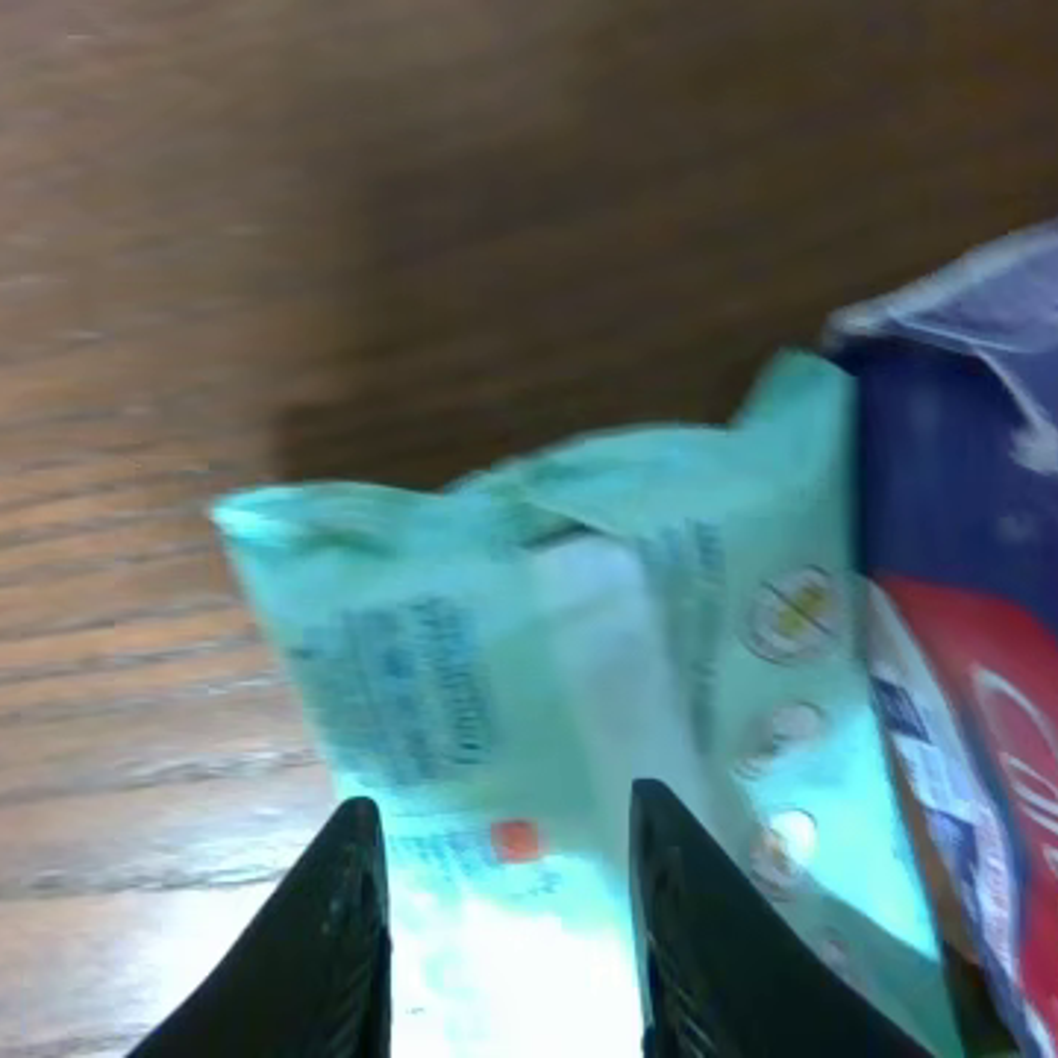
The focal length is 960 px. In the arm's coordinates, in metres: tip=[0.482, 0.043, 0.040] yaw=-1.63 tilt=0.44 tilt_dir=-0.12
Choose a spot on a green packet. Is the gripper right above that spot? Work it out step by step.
Green packet: pixel (565, 627)
Where the gripper would land: (477, 815)
Error right in the picture: about 0.011 m
Error up in the picture: about 0.024 m
Picture right, in the arm's axes = (cos(yaw), sin(yaw)) = (cos(-1.63), sin(-1.63)) = (-0.059, -0.998)
Picture up, in the arm's axes = (-sin(yaw), cos(yaw)) = (0.998, -0.059)
Move = error right * picture right + error up * picture up = 0.011 * (-0.059, -0.998) + 0.024 * (0.998, -0.059) = (0.023, -0.012) m
Target = tip + move = (0.482, 0.043) + (0.023, -0.012) = (0.505, 0.031) m
Length of the move = sqrt(0.023^2 + (-0.012)^2) = 0.026 m
Lined up (within 0.02 m)? 0.026 >= 0.02, so no
